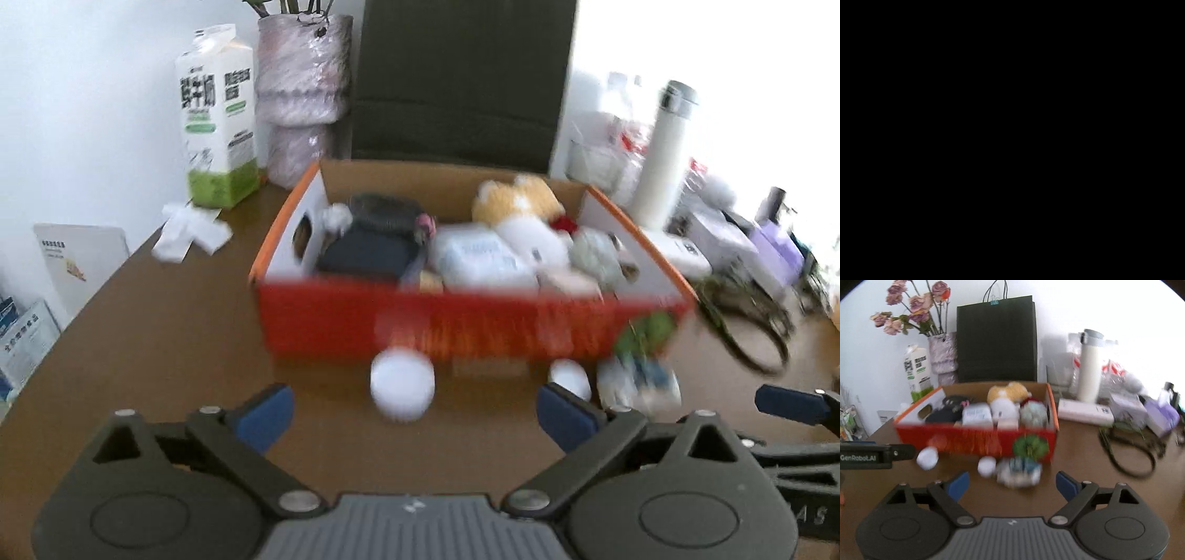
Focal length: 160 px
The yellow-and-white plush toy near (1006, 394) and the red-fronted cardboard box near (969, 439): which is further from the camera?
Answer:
the yellow-and-white plush toy
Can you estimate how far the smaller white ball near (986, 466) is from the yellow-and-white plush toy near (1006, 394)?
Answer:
18.8 cm
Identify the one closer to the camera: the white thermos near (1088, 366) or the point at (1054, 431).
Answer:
the point at (1054, 431)
